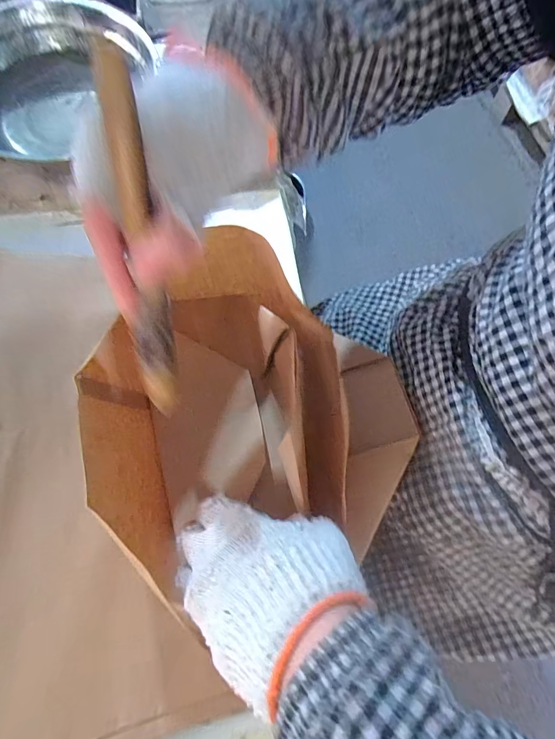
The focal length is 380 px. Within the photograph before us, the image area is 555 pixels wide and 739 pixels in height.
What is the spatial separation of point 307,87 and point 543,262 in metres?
0.147

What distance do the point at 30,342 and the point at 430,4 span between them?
379 millimetres

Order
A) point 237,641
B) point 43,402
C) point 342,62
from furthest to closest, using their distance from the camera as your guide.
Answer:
point 43,402 → point 342,62 → point 237,641

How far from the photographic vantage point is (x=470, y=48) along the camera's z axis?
0.810 feet

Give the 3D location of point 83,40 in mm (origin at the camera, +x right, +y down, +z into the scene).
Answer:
(-247, -420, 486)

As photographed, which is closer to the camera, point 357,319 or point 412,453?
point 412,453

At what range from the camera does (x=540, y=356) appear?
0.185 meters

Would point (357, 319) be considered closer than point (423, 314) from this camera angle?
No

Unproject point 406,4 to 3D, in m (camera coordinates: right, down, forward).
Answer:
(0.075, -0.211, 0.221)

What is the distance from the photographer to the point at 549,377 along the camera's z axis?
0.185 meters

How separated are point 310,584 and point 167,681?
176mm

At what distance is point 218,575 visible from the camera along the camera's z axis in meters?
0.194

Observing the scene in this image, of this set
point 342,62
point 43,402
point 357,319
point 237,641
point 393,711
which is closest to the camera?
point 393,711

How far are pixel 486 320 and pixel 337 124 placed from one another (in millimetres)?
158

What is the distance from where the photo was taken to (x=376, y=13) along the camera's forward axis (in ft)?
0.690

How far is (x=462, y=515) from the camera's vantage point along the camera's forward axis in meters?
0.279

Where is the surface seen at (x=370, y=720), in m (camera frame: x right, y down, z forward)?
(0.030, 0.115, 0.125)

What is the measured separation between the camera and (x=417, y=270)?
1.552 feet

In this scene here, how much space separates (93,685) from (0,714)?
5.3cm

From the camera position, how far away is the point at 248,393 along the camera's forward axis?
32.8cm

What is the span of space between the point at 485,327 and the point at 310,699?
0.750ft

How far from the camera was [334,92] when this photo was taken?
8.29 inches

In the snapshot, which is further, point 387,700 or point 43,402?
point 43,402
